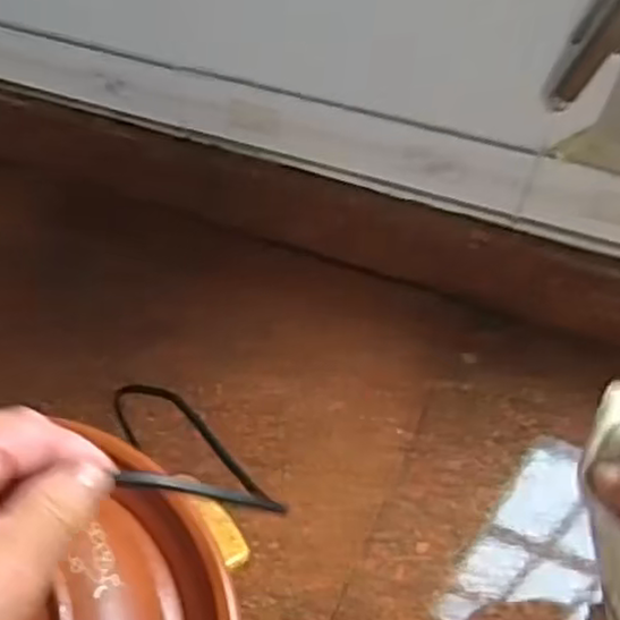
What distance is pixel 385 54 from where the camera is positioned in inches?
25.46

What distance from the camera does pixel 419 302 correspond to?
0.71 meters

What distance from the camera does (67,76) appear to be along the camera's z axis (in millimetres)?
743

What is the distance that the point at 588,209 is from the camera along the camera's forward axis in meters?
0.64

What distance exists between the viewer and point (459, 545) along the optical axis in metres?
0.60

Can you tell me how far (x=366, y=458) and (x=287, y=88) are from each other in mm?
314

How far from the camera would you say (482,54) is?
0.61m

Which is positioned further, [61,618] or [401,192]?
[401,192]

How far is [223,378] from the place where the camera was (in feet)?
2.22

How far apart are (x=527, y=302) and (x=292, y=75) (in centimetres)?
26.9

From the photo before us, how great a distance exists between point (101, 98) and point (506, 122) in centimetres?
35.8

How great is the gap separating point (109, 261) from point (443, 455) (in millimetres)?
347

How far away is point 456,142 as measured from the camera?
2.165ft

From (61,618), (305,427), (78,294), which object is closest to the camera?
(61,618)

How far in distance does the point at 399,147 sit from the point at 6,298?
37.6 cm

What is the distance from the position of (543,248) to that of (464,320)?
0.272 feet

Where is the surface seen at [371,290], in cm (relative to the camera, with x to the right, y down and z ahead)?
(5.0, -1.3, 71.6)

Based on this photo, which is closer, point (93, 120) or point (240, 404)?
point (240, 404)

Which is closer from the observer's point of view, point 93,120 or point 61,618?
point 61,618

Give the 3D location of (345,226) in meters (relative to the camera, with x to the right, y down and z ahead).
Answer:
(0.026, -0.068, 0.711)

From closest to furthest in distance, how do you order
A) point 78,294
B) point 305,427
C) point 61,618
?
point 61,618
point 305,427
point 78,294

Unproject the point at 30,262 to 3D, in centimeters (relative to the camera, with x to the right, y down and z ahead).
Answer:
(-26.8, -4.5, 72.9)

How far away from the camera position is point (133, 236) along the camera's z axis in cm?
72.7
